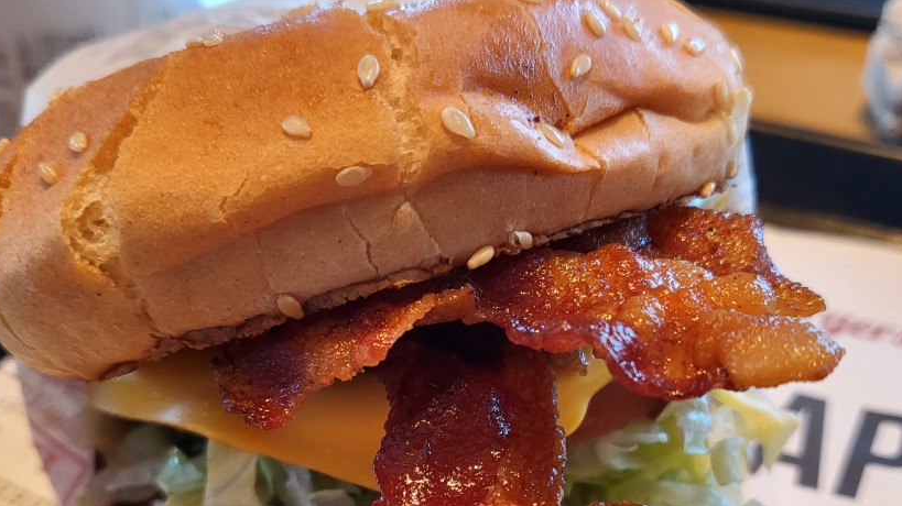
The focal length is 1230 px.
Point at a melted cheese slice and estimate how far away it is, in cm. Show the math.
Pixel: (314, 427)
Edges: (93, 404), (579, 419)
Size in the image = sqrt((579 - 93)**2 + (419 - 404)**2) = 486 px
Actual size ~ 6.8 cm
Distance from the camera = focal length * actual size / size in the image = 1230 * 6.8 / 486 = 17.2 cm
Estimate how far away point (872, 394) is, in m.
0.24
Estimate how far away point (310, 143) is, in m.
0.14
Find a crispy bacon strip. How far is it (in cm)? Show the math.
Pixel: (571, 303)
Edges: (221, 355), (819, 298)
Size in the image = sqrt((819 - 221)**2 + (355 - 298)**2) = 601 px
Actual size ~ 7.5 cm
Distance from the camera = focal length * actual size / size in the image = 1230 * 7.5 / 601 = 15.3 cm
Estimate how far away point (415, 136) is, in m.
0.14
